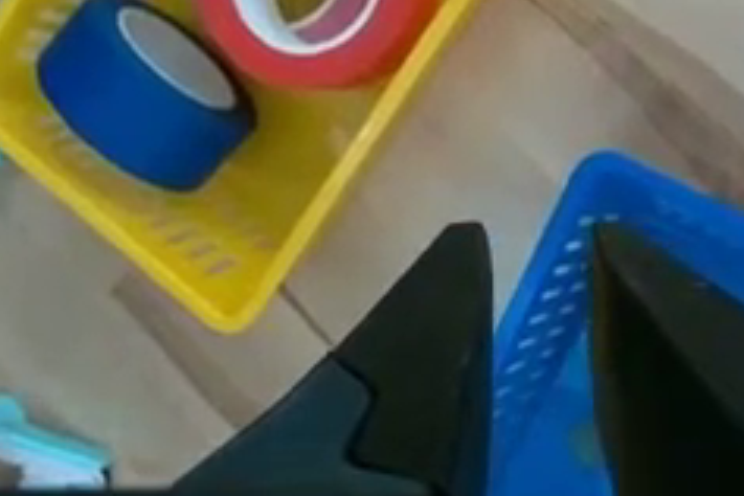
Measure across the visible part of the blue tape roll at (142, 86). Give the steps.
True size ≈ 5.7 cm
Edges: (64, 26), (224, 159)
Apparent size = √((224 − 64)² + (159 − 26)²) = 208 px
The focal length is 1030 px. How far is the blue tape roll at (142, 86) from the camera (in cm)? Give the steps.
Distance = focal length × true size / apparent size = 1030 × 5.7 / 208 = 28.2 cm
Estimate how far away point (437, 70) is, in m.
0.313
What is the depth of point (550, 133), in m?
0.303
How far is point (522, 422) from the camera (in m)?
0.295
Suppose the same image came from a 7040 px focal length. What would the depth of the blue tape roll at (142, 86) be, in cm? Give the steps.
Distance = focal length × true size / apparent size = 7040 × 5.7 / 208 = 192.9 cm
